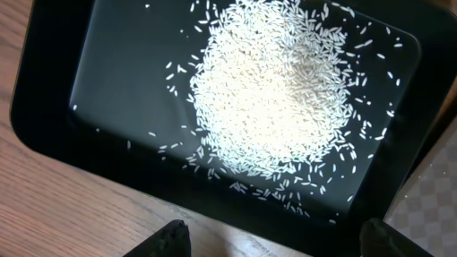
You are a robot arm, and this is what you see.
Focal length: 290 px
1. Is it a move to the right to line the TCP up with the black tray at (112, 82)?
No
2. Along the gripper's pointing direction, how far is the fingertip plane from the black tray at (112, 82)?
0.154 meters or so.
